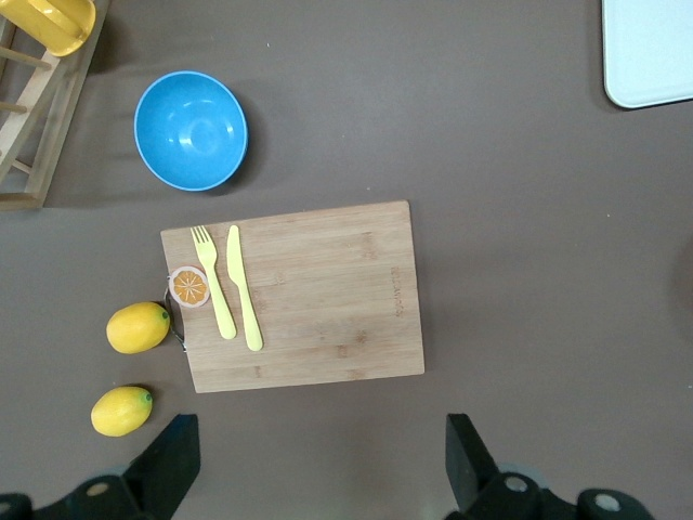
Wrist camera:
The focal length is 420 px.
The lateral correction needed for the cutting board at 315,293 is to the left.
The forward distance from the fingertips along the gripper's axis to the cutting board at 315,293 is 40.1 centimeters.
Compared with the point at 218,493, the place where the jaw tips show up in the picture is higher.
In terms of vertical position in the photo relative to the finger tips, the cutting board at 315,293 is further up.
